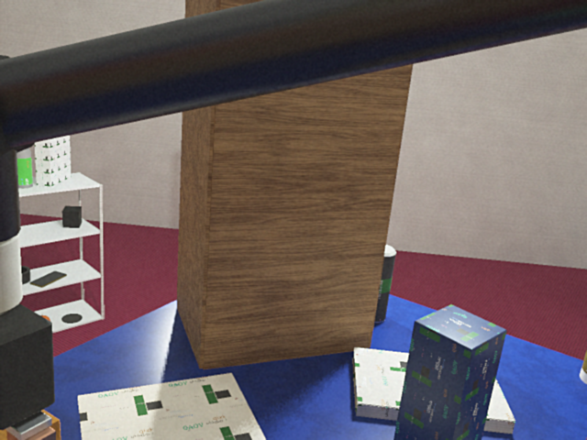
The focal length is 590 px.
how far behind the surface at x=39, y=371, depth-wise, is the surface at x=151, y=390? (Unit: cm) Relative to the camera, the surface at x=151, y=390 is deeper than the surface at x=39, y=371 by 44.4 centimeters.
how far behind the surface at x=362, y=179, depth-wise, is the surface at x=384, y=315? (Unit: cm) Relative to the camera, the surface at x=384, y=315 is deeper than the surface at x=362, y=179 by 19.6 centimeters.
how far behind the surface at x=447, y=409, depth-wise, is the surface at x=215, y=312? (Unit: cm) Relative to the camera, the surface at x=215, y=312 is deeper than the surface at x=447, y=409 by 21.9 centimeters.
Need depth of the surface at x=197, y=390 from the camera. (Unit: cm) The image puts the surface at x=197, y=390 at a depth of 80.6 centimeters.
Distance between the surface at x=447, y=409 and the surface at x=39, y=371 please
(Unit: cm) The distance from the surface at x=447, y=409 to the surface at x=39, y=371 is 41.8 centimeters.
